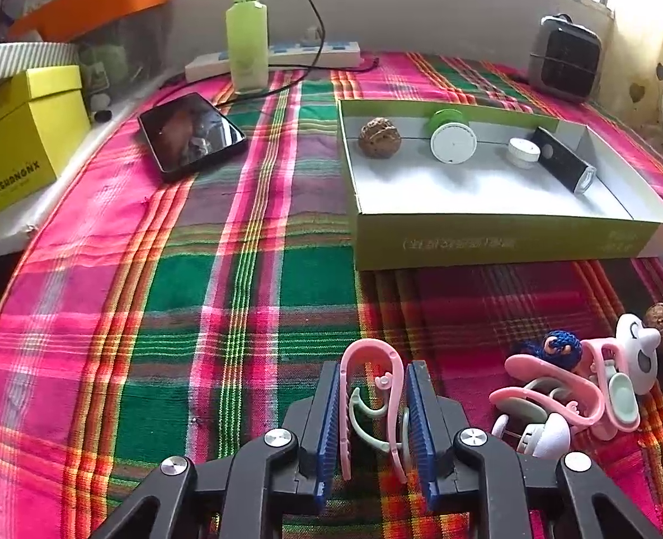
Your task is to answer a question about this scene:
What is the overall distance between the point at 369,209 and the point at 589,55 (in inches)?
18.97

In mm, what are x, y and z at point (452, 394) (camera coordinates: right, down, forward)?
(48, 51, 128)

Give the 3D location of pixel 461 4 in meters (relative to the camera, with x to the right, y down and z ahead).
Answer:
(0.229, -0.519, 0.484)

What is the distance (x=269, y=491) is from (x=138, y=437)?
9.3cm

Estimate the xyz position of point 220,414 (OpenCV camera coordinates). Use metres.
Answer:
(-0.046, 0.058, 0.126)

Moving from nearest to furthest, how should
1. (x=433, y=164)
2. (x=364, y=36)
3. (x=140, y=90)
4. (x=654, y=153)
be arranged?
(x=433, y=164), (x=654, y=153), (x=140, y=90), (x=364, y=36)

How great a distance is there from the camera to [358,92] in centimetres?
34.6

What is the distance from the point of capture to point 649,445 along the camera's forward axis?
0.309 feet

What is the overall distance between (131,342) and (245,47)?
1.076 ft

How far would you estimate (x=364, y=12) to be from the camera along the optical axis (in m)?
0.51

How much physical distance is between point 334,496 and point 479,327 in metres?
0.10

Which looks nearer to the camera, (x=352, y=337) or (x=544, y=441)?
(x=544, y=441)

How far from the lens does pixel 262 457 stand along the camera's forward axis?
7.1 centimetres

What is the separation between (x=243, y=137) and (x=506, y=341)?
23.8cm

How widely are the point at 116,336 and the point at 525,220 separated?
0.701ft

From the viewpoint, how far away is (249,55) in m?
0.33

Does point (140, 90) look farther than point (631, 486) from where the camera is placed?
Yes

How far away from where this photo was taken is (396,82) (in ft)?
1.24

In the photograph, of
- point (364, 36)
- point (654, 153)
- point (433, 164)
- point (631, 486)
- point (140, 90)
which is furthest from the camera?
point (364, 36)

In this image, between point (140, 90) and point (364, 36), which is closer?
point (140, 90)

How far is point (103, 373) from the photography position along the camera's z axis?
13.8 centimetres

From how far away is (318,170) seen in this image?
23.6cm

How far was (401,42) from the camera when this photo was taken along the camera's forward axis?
1.807 feet
